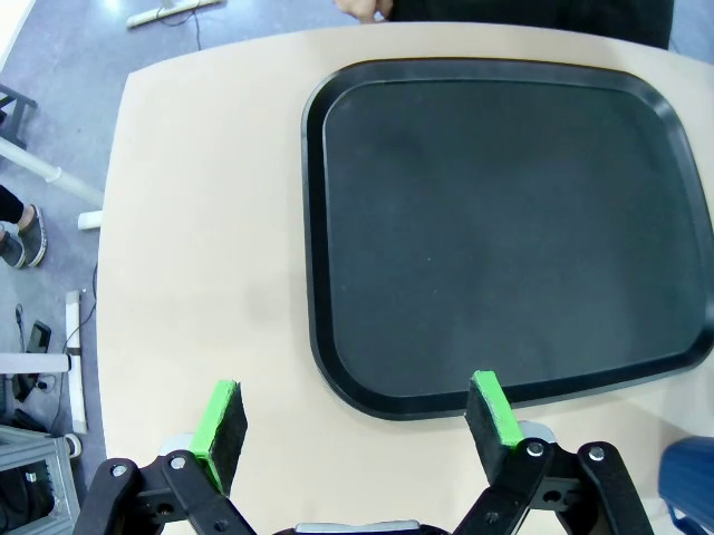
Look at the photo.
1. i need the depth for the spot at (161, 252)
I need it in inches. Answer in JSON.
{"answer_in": 11.3}
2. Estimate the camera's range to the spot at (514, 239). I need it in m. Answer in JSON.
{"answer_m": 0.271}
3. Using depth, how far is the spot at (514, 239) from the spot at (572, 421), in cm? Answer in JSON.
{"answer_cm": 14.1}
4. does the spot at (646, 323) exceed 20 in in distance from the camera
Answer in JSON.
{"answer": false}
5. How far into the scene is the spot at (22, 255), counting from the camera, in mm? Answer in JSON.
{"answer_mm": 1218}
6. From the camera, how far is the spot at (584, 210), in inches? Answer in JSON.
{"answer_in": 10.7}
